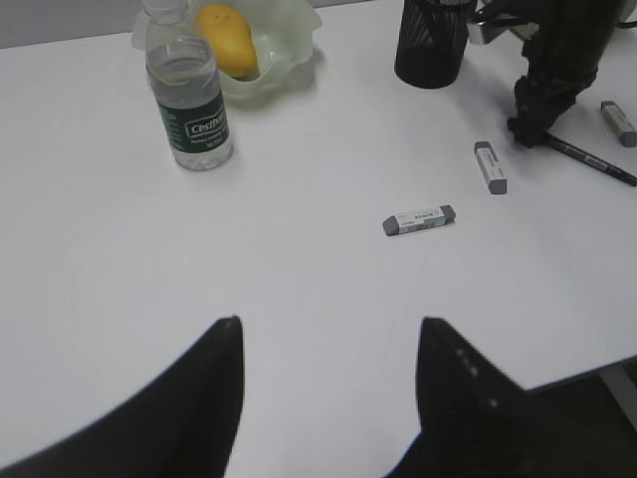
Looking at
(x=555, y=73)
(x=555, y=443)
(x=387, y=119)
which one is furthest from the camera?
(x=387, y=119)

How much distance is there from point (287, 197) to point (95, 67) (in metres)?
0.316

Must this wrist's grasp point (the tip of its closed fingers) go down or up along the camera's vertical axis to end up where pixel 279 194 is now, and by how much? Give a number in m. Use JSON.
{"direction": "up", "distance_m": 0.057}

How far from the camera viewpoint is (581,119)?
0.545 metres

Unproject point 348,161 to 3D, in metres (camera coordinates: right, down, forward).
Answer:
(0.030, -0.061, 0.496)

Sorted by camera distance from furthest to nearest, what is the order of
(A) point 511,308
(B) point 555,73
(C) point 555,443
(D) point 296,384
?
1. (B) point 555,73
2. (A) point 511,308
3. (D) point 296,384
4. (C) point 555,443

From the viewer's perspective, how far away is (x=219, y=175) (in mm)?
479

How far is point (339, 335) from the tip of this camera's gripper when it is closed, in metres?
0.259

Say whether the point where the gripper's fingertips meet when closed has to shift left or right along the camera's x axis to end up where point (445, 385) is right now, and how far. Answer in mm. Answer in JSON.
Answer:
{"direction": "right", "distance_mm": 22}

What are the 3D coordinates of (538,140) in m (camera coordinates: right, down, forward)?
(0.223, -0.082, 0.501)

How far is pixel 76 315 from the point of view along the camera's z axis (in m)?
0.380

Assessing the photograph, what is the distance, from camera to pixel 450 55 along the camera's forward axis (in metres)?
0.549

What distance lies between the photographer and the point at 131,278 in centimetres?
40.2

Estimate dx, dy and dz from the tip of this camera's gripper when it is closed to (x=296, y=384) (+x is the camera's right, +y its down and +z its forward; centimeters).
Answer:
(-1.9, 8.4, 22.7)

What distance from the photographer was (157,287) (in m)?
0.397

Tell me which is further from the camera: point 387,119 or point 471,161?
point 387,119

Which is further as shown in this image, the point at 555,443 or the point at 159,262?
the point at 159,262

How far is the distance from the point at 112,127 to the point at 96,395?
0.292 meters

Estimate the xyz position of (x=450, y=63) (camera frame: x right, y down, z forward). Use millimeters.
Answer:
(148, -179, 557)

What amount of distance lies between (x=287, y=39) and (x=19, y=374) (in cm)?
46.1

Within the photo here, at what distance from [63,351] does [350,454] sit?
21.9 cm

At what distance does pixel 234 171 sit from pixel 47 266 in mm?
182

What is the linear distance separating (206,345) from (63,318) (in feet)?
1.087

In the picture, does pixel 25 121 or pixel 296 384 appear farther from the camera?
pixel 25 121

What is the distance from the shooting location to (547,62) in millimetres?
420

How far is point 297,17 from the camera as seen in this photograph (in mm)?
597

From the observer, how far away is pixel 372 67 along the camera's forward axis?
0.603 meters
